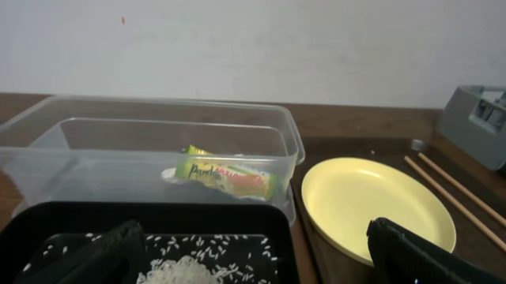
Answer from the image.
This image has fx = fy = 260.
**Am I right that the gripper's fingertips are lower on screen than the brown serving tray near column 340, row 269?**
No.

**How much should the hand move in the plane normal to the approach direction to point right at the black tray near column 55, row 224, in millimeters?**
The gripper should go 210mm left and 124mm down.

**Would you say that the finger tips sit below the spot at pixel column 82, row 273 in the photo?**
No.

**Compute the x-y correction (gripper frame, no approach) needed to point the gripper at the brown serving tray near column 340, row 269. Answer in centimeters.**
You'd move 9.0cm right and 16.4cm down.

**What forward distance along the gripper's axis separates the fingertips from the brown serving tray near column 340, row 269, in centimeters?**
11.1cm in the pointing direction.

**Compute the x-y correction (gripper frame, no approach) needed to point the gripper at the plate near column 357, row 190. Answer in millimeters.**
You'd move 148mm right and 152mm down.

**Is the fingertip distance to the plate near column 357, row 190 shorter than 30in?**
Yes

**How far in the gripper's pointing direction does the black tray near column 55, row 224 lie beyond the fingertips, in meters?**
Around 0.132m to go.

